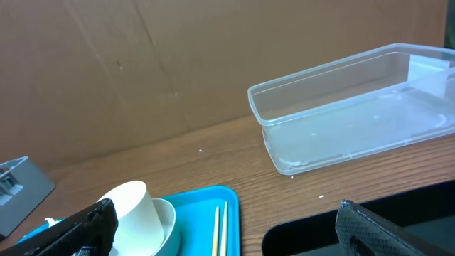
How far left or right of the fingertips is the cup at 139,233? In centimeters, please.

left: 10.4 cm

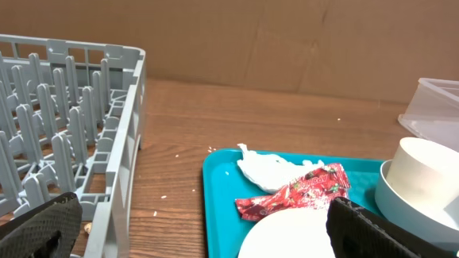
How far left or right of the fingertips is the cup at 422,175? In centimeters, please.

right: 24.4 cm

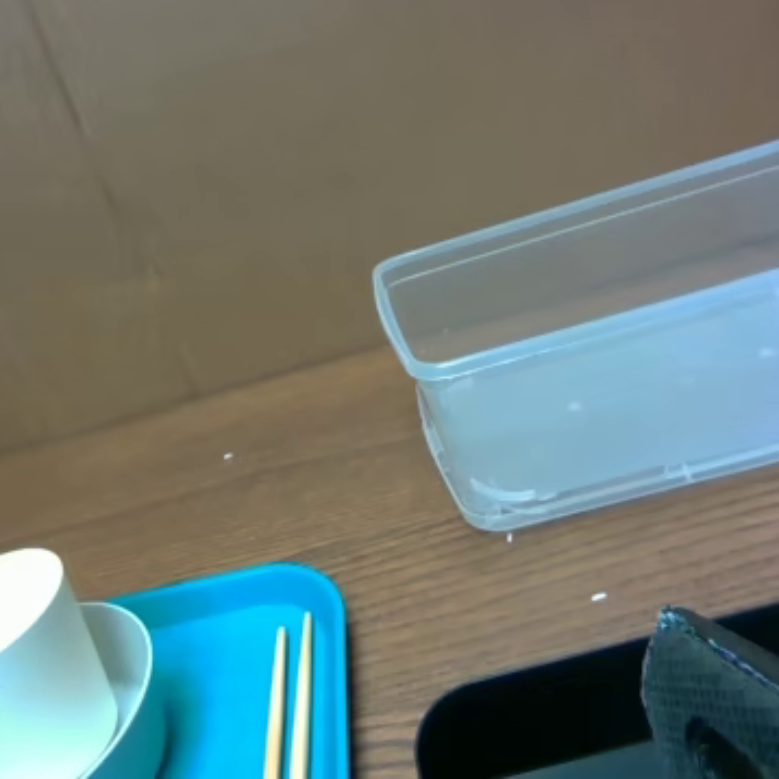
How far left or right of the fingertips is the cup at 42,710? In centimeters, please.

left: 10.5 cm

